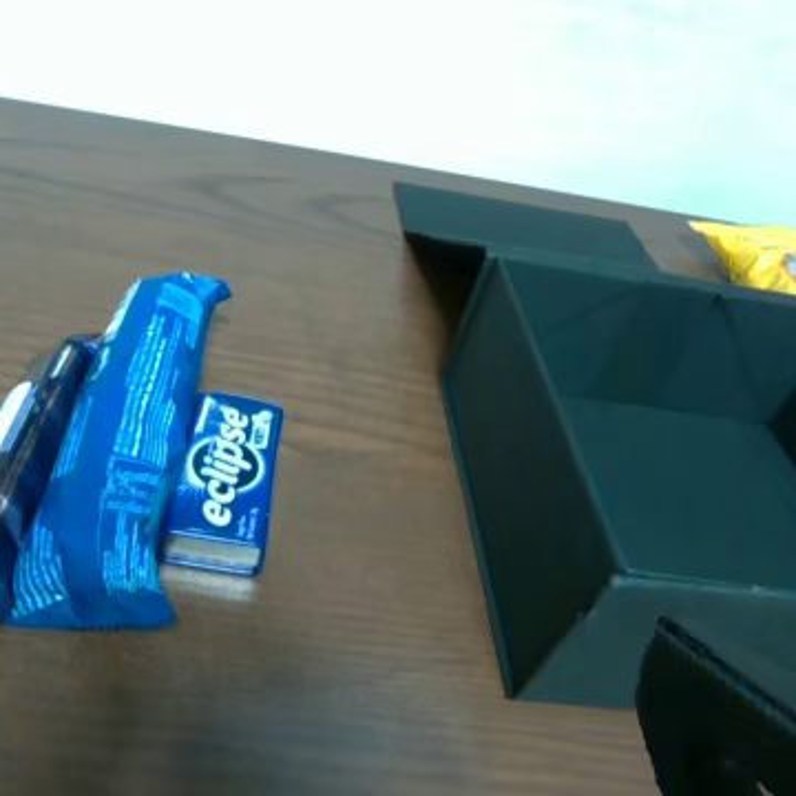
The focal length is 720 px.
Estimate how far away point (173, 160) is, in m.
0.535
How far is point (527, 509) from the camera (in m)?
0.273
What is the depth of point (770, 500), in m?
0.367
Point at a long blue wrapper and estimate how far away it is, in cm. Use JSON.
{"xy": [87, 567], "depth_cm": 23.3}
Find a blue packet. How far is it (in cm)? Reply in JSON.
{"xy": [220, 511], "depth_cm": 27.1}
